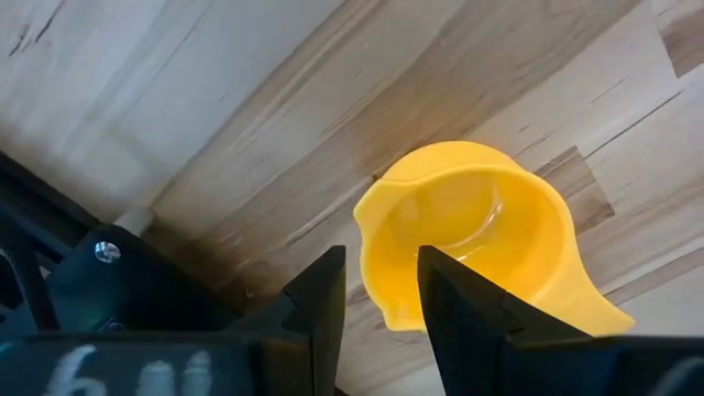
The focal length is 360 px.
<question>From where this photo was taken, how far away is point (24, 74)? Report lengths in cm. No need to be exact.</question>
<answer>13 cm</answer>
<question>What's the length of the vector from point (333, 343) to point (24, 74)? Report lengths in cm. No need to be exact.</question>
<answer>15 cm</answer>
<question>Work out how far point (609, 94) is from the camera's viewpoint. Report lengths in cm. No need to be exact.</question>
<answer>14 cm</answer>
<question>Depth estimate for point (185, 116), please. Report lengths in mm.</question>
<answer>140 mm</answer>
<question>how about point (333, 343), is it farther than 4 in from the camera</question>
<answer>no</answer>
